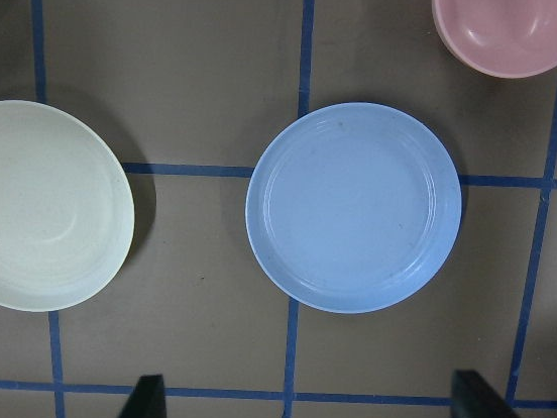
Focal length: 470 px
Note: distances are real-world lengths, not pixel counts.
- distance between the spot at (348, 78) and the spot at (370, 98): 28 mm.
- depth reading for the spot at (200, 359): 493 mm.
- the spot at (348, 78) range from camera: 434 mm.
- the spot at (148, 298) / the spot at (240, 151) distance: 178 mm.
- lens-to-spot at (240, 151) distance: 447 mm.
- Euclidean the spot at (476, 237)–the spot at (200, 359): 311 mm.
